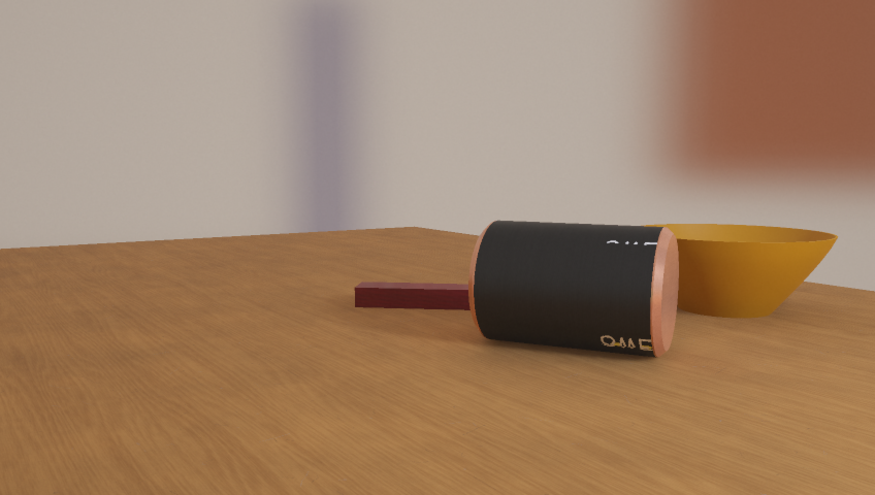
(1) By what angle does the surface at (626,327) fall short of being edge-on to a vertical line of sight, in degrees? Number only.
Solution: 24
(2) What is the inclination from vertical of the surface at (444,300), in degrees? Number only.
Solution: 0
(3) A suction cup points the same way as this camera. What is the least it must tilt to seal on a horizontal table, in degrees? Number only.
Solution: 83
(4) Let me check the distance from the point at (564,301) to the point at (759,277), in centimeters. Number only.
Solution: 17.6
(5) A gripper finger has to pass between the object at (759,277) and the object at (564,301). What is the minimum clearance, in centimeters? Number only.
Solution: 5.8
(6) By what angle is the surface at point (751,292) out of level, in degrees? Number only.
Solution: 53
